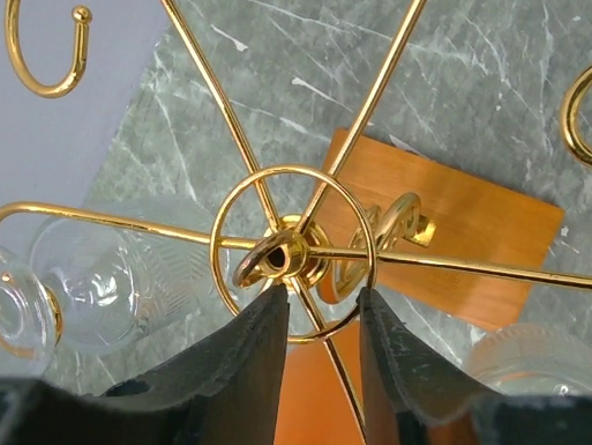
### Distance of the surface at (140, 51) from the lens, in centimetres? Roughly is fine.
55 cm from the camera.

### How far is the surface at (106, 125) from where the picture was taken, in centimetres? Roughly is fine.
About 57 cm from the camera.

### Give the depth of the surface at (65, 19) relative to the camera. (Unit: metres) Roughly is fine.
Maybe 0.46 m.

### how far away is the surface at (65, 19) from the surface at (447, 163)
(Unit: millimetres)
That's roughly 364 mm.

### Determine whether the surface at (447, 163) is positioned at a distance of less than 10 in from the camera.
No.

